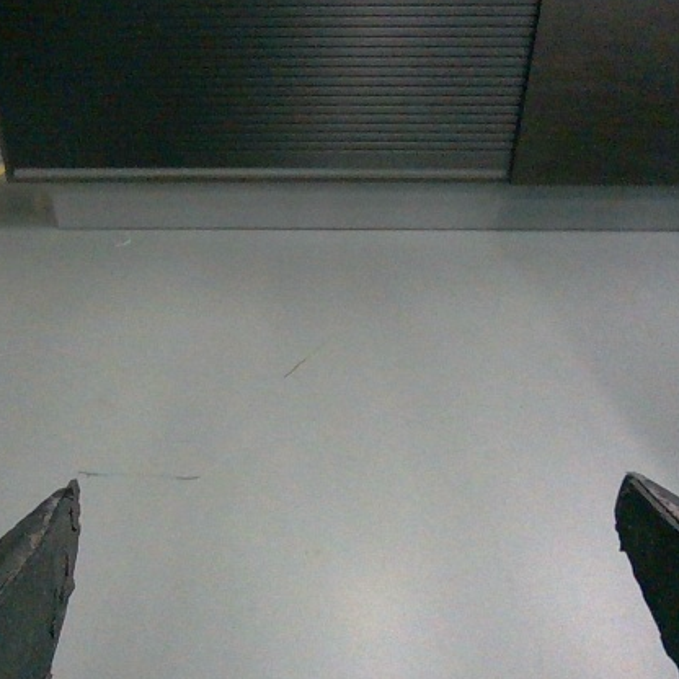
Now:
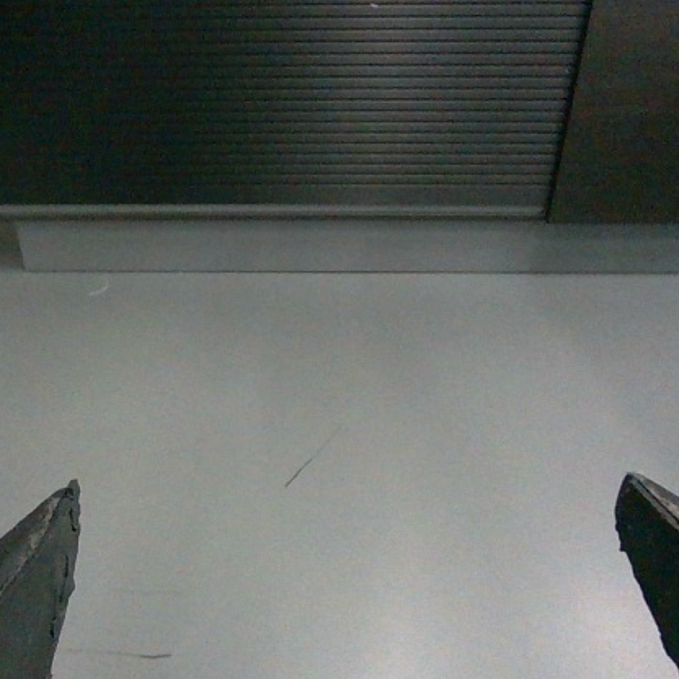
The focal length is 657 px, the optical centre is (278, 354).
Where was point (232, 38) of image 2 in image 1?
[239, 24]
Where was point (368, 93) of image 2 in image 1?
[355, 71]
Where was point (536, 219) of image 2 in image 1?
[500, 181]
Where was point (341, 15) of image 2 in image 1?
[332, 4]
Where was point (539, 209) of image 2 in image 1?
[503, 172]
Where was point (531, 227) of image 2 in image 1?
[496, 188]
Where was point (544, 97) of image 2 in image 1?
[505, 74]
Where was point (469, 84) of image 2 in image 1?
[441, 63]
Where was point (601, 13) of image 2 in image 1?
[551, 2]
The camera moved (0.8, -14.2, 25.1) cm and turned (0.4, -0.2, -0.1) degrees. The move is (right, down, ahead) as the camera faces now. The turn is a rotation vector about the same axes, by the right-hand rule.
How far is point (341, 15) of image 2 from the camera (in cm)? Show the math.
Match in image 1: (332, 4)
Lens distortion: small
With the camera's turn undone = (332, 4) rotated by (-0.4, 0.2, 0.1) degrees = (335, 10)
Shift in x = 335 - 341 = -6 px, too small to triangulate
Depth by eye: about 135.9 cm
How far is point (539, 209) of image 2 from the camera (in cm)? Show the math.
Match in image 1: (503, 172)
Lens distortion: small
With the camera's turn undone = (503, 172) rotated by (-0.4, 0.2, 0.1) degrees = (505, 177)
Shift in x = 505 - 539 = -34 px
Pixels from centre = 505 - 278 = 227 px
Depth = (focal length * move right - pixels from centre * move ahead) / shift = (657 * 0.8 - 227 * 25.1) / (-34) = (525.6 - 5697.7) / (-34) = -5172.1 / (-34) = 152.1 cm
